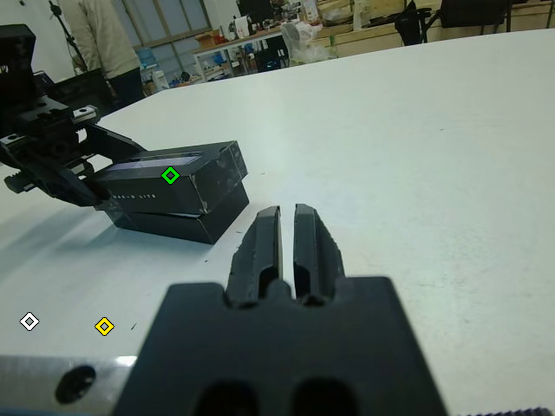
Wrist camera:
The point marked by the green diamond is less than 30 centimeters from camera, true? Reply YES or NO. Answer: YES
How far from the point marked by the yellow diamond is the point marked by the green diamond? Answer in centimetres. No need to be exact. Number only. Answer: 9
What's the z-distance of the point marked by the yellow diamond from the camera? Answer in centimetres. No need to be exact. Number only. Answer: 13
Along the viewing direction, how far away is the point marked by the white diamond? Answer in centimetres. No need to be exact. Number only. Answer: 15
